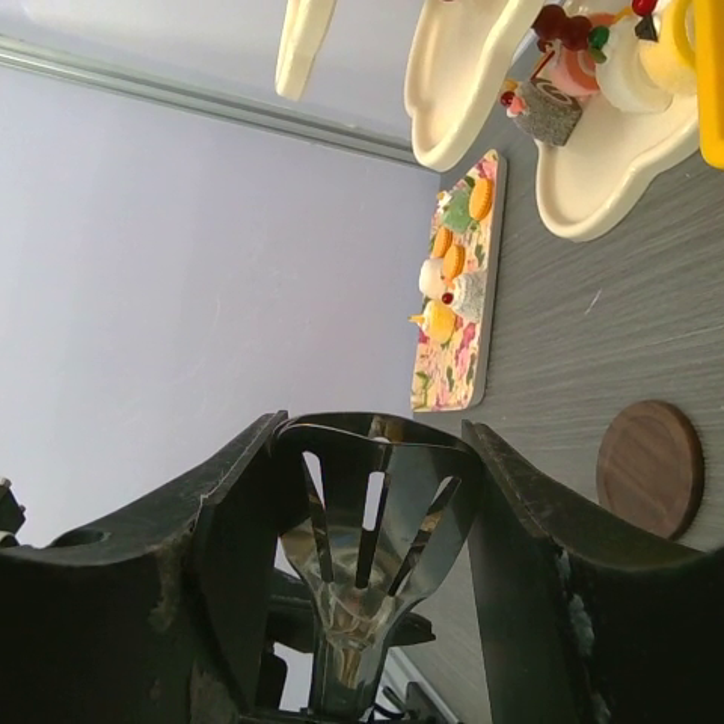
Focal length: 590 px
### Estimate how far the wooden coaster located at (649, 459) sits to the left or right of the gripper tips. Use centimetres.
From here, 16.2 cm right.

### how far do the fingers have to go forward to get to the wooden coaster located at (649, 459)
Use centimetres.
Approximately 10.1 cm.

